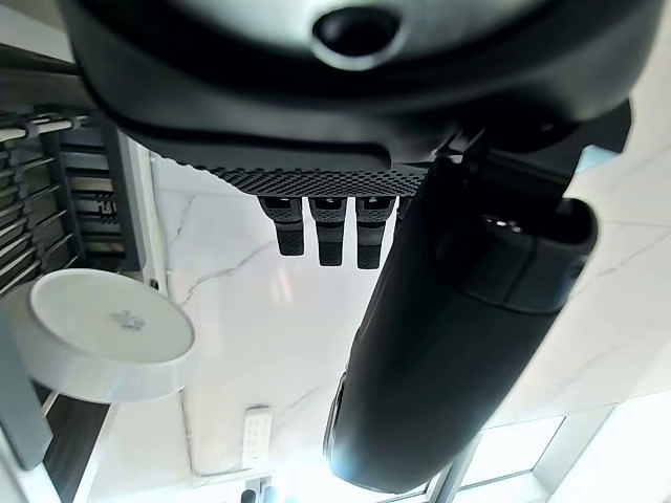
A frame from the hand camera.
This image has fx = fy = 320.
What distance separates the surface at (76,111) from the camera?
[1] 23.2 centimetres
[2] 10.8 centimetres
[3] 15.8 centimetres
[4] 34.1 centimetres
4
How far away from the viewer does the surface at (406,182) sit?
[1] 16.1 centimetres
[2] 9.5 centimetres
2
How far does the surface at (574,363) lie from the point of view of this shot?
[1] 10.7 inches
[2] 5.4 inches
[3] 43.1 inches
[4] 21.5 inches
3
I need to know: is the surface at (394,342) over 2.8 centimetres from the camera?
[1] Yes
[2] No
1
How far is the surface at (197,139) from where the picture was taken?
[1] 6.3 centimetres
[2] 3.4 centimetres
1
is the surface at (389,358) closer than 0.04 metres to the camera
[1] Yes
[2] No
2
